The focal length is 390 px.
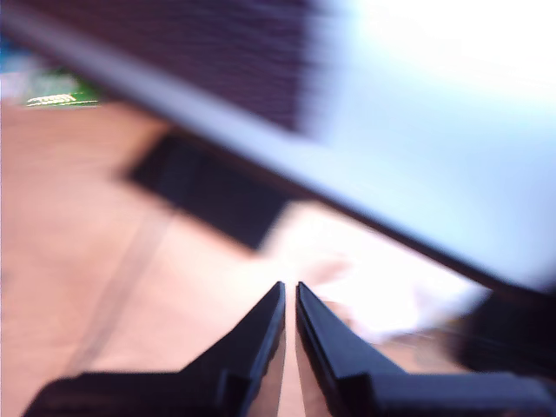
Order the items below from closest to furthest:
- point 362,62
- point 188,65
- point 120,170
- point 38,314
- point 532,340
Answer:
point 362,62 < point 188,65 < point 532,340 < point 38,314 < point 120,170

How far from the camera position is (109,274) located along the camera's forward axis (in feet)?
1.266

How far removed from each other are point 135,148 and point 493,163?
37.3cm

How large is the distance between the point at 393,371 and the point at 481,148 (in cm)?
13.0

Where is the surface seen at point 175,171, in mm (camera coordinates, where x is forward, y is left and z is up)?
(421, 115, 39)

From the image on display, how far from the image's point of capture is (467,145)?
177mm

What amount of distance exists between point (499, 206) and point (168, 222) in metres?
0.305

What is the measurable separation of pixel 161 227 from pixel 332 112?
256mm

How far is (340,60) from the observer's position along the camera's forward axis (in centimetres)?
17.8

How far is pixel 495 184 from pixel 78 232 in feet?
1.251

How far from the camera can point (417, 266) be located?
1.057ft

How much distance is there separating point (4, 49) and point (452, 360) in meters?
0.569

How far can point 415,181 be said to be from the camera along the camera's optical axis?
0.213 metres

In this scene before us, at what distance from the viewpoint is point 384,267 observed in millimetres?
337

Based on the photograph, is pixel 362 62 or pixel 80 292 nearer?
pixel 362 62

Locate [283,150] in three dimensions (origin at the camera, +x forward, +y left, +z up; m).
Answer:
(0.259, 0.000, 0.038)

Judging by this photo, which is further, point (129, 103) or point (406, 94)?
point (129, 103)

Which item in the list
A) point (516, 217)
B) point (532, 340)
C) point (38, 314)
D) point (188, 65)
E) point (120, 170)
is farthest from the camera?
point (120, 170)

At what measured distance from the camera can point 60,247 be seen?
0.401 meters

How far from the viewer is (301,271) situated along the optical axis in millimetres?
373

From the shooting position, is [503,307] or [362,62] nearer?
[362,62]

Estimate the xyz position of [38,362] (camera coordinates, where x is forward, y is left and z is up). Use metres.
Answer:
(0.357, 0.220, -0.139)

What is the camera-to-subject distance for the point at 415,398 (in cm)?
5.3
